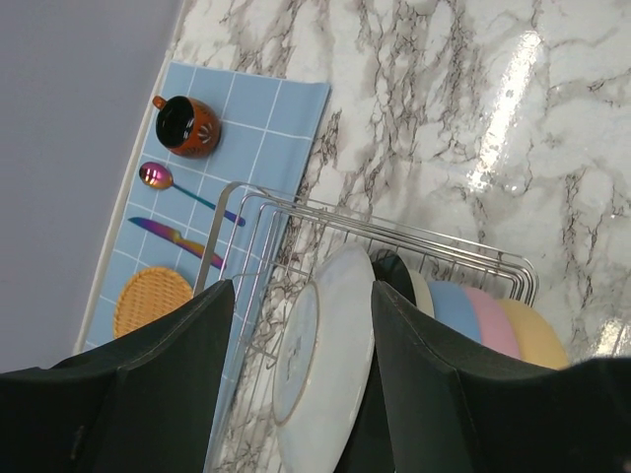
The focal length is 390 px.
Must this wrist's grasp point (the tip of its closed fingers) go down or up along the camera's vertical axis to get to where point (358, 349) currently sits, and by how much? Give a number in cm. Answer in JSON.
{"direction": "down", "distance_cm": 5.5}

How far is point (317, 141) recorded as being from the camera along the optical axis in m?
0.490

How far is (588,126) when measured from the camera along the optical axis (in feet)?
1.189

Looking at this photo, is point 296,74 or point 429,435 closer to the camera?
point 429,435

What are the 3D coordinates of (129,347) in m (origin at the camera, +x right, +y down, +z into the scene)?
(-0.041, 0.023, 0.084)

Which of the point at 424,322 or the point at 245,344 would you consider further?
the point at 245,344

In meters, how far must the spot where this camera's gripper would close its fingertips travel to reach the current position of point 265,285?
0.359

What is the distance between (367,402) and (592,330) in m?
0.240

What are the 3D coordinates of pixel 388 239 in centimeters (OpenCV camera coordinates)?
(8.1, -0.2, 44.1)

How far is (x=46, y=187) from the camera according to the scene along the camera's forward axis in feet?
1.826

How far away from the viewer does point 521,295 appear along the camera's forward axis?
377 millimetres

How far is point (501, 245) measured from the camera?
388 millimetres

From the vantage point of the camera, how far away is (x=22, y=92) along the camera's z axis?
48.9 cm

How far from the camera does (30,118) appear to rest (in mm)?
507

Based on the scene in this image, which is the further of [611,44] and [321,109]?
[321,109]

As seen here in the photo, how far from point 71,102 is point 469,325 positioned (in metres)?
0.592

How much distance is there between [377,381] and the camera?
0.251 m

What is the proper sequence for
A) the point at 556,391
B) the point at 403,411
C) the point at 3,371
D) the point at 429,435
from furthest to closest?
the point at 3,371, the point at 403,411, the point at 429,435, the point at 556,391

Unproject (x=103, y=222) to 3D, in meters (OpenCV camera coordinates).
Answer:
(-0.367, -0.033, 0.654)

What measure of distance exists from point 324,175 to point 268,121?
0.119 m

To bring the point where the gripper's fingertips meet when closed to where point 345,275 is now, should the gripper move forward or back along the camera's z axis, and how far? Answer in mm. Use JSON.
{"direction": "forward", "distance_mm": 165}

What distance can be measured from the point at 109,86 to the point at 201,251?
29.3 cm

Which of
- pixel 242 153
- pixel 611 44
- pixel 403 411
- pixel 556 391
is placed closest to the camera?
pixel 556 391

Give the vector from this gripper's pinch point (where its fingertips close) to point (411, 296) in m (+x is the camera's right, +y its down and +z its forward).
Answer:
(0.071, 0.019, 0.117)

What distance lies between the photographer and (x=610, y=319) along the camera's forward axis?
1.127 feet

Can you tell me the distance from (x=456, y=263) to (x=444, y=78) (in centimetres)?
20.5

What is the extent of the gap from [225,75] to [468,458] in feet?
1.968
